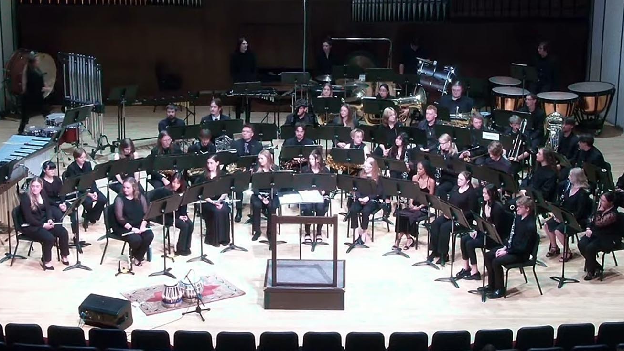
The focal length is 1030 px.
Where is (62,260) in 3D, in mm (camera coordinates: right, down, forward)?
(-2941, 1004, 12039)

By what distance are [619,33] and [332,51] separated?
549 centimetres

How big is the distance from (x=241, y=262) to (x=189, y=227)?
77 cm

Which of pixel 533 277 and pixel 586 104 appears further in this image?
pixel 586 104

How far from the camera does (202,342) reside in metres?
8.74

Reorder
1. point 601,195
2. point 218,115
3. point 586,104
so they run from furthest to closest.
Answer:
1. point 586,104
2. point 218,115
3. point 601,195

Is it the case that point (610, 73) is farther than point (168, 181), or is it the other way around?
point (610, 73)

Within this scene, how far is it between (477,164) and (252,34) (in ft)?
28.2

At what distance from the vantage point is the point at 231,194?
12.8 m

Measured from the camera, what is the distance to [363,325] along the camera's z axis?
10.4 meters

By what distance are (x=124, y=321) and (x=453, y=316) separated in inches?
132

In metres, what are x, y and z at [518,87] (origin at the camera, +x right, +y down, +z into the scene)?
(3.67, -1.57, 18.36)

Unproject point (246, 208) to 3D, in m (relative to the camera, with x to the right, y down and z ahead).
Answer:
(-0.92, 0.47, 14.33)

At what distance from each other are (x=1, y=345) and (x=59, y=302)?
2.27 metres

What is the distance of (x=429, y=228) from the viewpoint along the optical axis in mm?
12532

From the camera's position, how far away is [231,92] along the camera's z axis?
17.2m

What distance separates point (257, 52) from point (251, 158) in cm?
796

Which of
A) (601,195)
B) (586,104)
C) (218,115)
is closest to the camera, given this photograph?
(601,195)

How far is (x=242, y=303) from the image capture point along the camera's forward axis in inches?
430

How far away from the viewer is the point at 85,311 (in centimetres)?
1018

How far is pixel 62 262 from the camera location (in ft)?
39.6

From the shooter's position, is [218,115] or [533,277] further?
[218,115]

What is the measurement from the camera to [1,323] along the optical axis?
10268 millimetres
